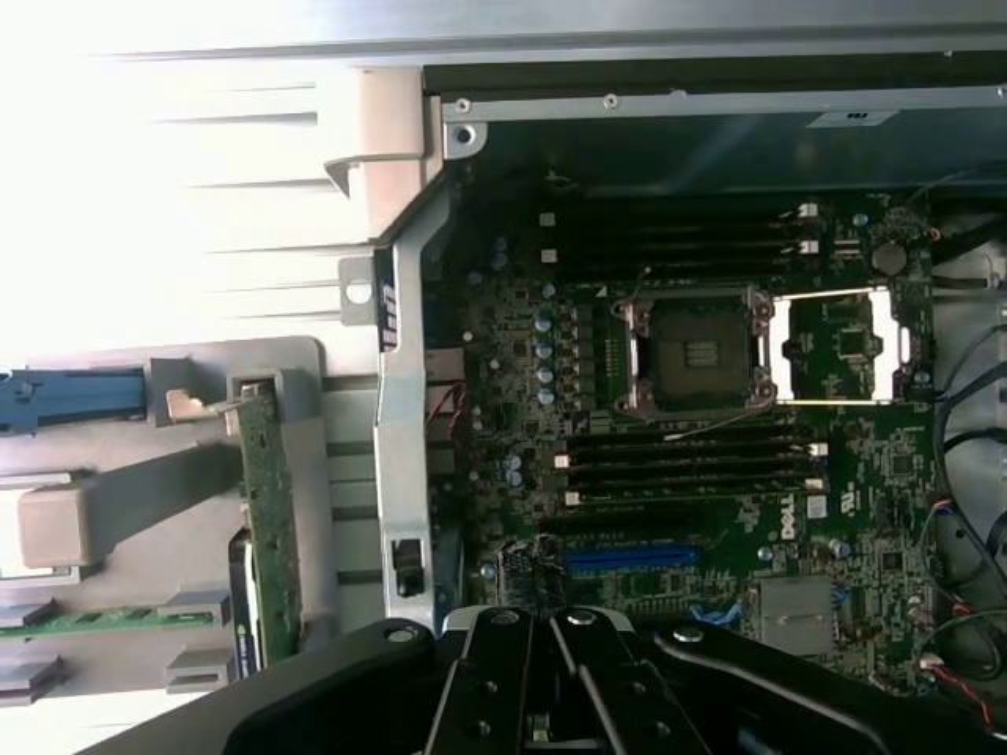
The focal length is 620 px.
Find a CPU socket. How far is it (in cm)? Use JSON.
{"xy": [697, 342], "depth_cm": 35.9}
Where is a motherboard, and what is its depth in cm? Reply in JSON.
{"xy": [680, 389], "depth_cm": 35.9}
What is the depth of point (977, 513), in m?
0.39
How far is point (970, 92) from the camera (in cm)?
21.3
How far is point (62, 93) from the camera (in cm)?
36.5
